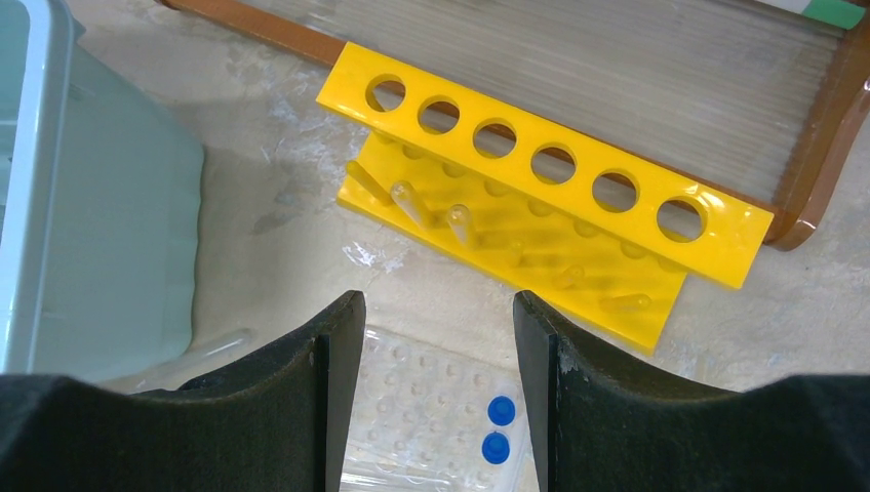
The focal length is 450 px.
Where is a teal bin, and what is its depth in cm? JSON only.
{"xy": [101, 159], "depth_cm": 23.1}
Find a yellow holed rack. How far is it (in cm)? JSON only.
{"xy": [520, 224], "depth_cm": 28.8}
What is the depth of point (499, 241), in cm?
28.9
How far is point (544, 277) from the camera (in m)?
0.281
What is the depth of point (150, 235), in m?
0.273
